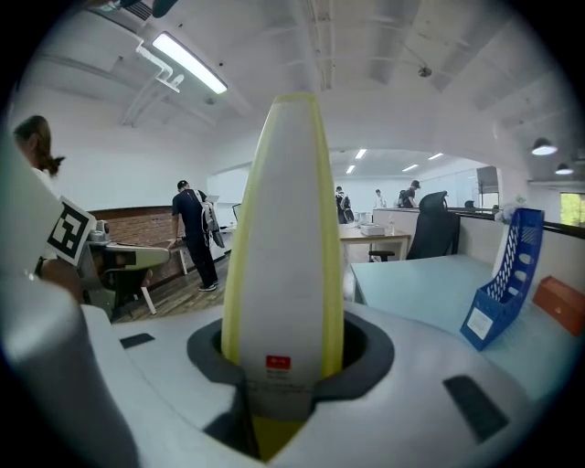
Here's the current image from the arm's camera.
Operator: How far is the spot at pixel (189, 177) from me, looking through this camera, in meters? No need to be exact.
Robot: 2.42 meters
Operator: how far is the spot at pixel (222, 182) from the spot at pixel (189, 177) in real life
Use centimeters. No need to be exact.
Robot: 96 centimeters
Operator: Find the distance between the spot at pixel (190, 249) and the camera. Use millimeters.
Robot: 1769 millimeters
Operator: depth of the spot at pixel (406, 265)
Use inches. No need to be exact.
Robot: 24 inches
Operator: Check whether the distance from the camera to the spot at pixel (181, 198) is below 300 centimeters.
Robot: Yes
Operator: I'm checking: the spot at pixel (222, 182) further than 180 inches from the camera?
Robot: No
